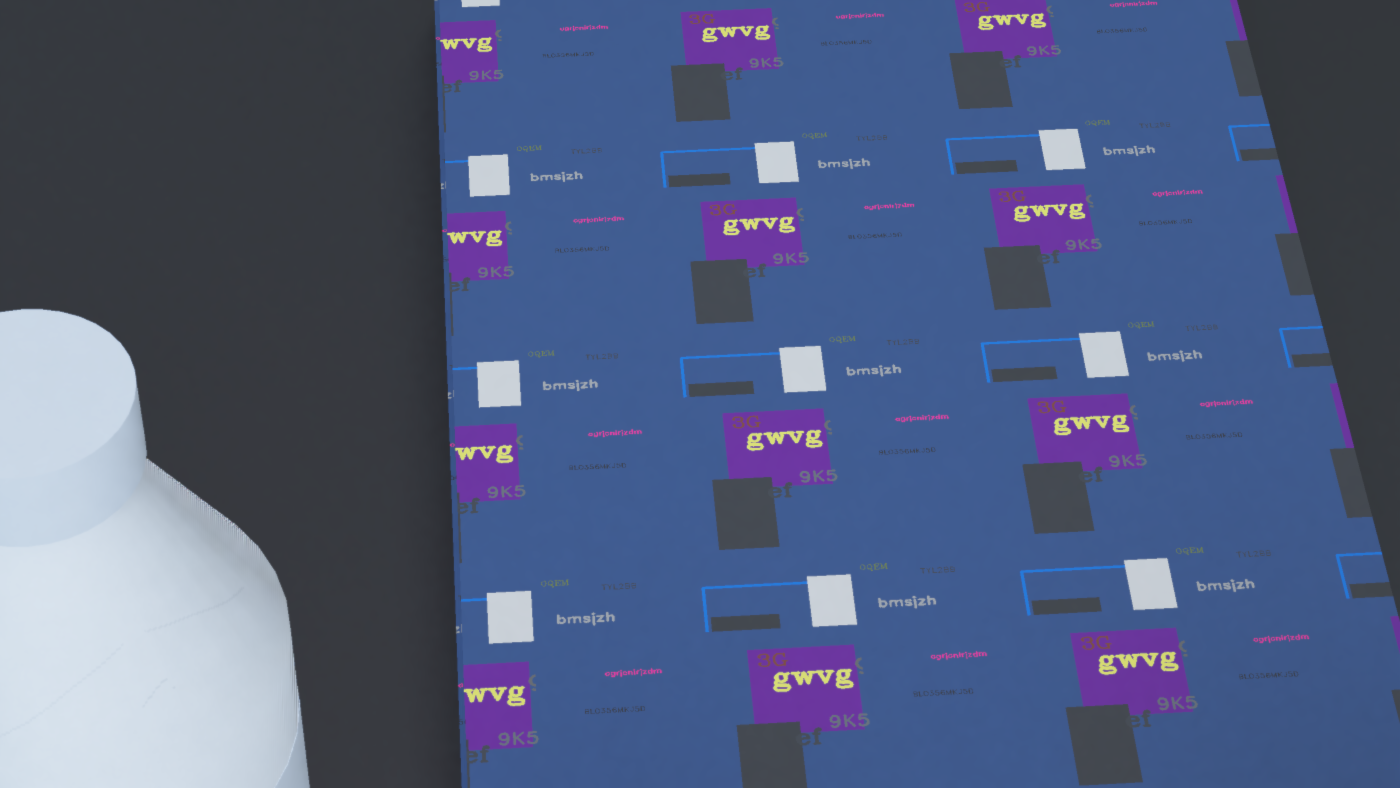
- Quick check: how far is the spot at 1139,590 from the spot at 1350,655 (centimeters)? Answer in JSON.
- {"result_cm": 3.8}
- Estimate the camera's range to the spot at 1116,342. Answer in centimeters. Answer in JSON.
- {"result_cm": 68.6}
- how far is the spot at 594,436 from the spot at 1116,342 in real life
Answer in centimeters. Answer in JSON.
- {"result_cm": 9.9}
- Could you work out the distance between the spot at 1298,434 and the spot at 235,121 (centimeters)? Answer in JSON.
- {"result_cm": 23.0}
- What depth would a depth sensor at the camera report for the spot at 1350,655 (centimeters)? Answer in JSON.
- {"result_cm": 63.5}
